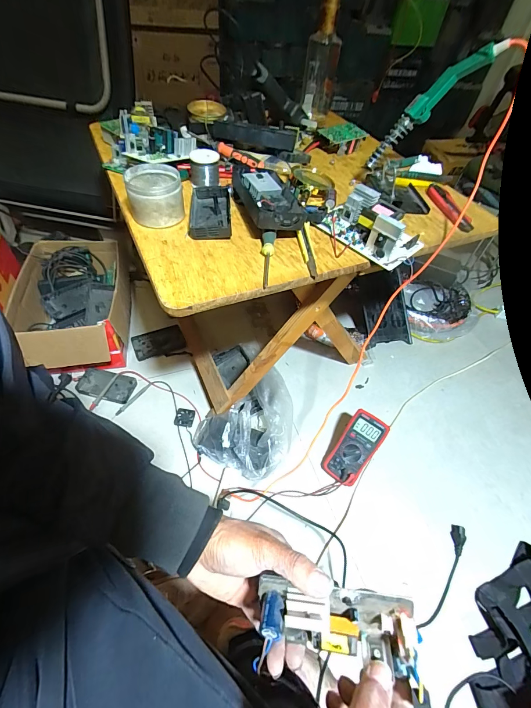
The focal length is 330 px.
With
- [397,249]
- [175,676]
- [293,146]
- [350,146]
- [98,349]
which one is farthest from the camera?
[98,349]

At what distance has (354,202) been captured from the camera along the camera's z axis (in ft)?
1.775

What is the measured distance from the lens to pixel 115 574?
0.319 m

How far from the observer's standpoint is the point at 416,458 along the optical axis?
2.887 feet

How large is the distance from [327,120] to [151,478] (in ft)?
2.840

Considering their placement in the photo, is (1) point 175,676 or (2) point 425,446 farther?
(2) point 425,446

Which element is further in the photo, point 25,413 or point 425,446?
point 425,446

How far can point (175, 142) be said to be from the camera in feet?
1.997

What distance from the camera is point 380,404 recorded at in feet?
3.211

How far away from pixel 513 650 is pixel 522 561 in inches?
6.66

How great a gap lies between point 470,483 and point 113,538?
888mm

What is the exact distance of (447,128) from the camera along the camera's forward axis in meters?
1.594

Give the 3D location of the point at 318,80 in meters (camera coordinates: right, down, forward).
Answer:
(0.122, -0.628, 0.751)

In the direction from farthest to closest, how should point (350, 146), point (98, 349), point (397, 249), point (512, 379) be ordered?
point (512, 379), point (98, 349), point (350, 146), point (397, 249)

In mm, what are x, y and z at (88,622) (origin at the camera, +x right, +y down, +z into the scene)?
(-148, 224, 273)

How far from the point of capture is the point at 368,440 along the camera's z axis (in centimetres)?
80.3

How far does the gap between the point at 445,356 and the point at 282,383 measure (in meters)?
0.604

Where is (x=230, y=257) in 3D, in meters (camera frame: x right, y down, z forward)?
(-0.051, -0.143, 0.485)

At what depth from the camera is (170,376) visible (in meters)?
0.986

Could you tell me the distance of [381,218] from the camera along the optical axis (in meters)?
0.484

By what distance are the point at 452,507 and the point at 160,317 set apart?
105.7 cm

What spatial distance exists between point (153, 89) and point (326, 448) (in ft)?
4.378

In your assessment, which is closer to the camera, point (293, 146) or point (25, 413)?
point (25, 413)
